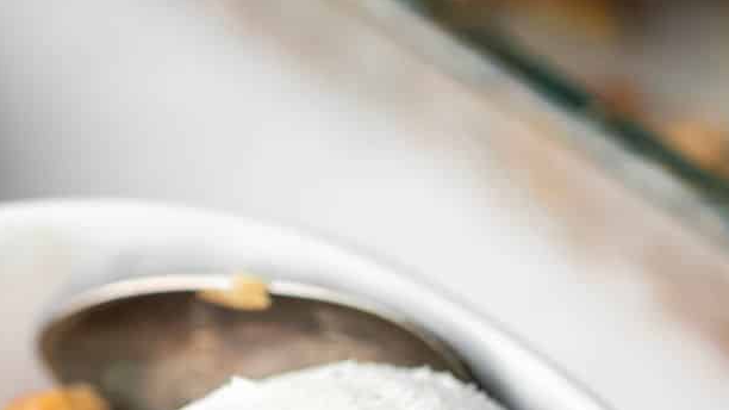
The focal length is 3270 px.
Could you estimate how far the spoon bowl at 218,339 is from the camera in centimetres? Answer in JSON.

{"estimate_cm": 33.8}

